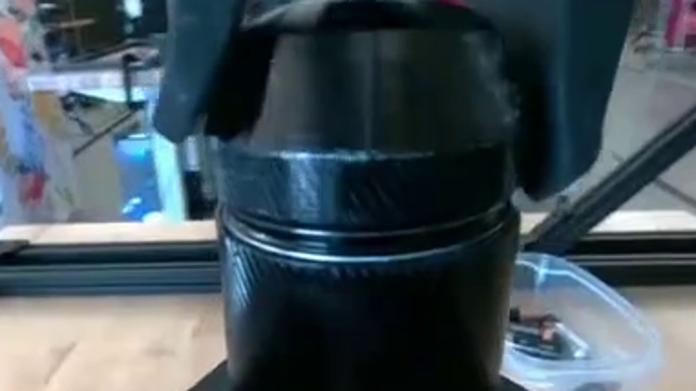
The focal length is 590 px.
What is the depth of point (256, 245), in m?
0.072
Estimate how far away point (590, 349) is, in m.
0.393
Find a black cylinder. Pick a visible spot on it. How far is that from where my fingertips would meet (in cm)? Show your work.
Where the fingertips would meet: at (349, 380), depth ≈ 11.0 cm
Black cylinder: at (369, 218), depth ≈ 6.6 cm
Ahead = object depth - fingertip depth = 6.6 - 11.0 = -4.4 cm
Right of the fingertips ≈ -0.2 cm
Down from the fingertips ≈ -2.6 cm
Straight-line distance = sqrt(ahead^2 + right^2 + down^2) = sqrt((-4.4)^2 + (-0.2)^2 + (-2.6)^2) = 5.1 cm
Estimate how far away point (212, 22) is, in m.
0.069
